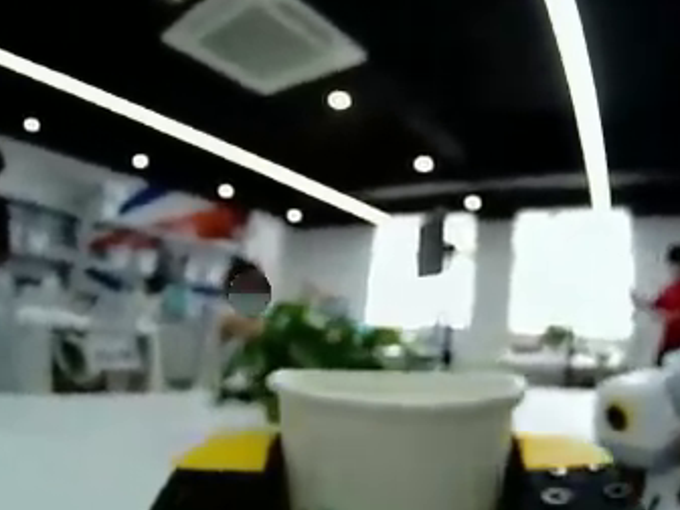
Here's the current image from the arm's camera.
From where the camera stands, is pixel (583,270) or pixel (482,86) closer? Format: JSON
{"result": "pixel (482,86)"}

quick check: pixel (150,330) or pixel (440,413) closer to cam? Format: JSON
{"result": "pixel (440,413)"}

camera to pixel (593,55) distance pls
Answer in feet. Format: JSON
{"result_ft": 7.7}

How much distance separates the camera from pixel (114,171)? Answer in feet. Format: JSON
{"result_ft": 16.4}

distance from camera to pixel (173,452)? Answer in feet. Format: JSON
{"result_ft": 2.4}

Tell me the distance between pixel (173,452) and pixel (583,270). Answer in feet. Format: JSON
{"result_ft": 17.4}

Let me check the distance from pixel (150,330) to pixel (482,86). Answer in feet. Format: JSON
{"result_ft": 9.9}

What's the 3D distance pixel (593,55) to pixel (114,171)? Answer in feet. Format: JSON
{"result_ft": 17.6}

